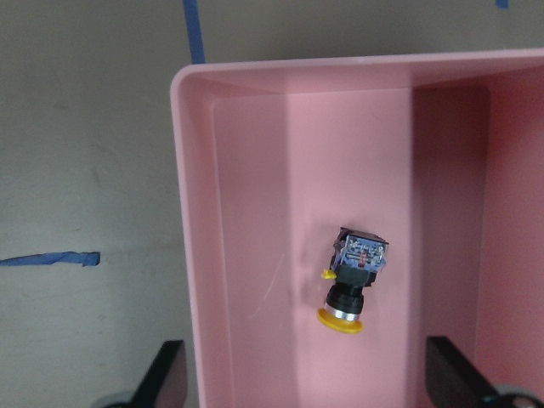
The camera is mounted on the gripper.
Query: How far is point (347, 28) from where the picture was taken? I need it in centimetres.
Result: 29.4
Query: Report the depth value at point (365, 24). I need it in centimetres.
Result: 29.4
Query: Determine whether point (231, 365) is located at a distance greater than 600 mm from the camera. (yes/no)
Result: No
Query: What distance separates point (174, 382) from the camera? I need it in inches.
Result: 5.1
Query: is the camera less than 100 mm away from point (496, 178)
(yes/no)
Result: No
